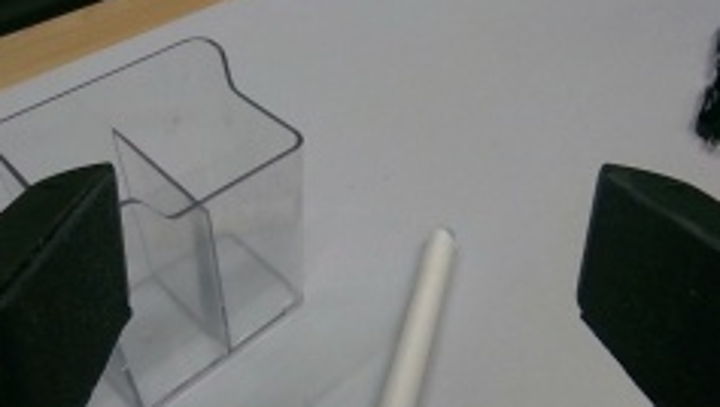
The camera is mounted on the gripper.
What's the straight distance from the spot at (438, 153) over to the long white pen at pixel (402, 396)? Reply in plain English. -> roughly 6.2 in
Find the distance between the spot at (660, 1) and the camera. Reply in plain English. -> 19.4 in.
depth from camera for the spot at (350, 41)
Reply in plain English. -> The depth is 17.5 in.
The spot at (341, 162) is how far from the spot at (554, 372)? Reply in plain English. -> Roughly 6.0 in in a straight line.
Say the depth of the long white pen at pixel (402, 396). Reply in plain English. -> Estimated at 9.6 in.
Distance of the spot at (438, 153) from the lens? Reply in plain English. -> Estimated at 14.3 in.
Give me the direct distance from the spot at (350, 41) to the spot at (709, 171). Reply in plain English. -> ~8.9 in
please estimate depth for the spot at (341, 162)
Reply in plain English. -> Roughly 13.9 in from the viewpoint.
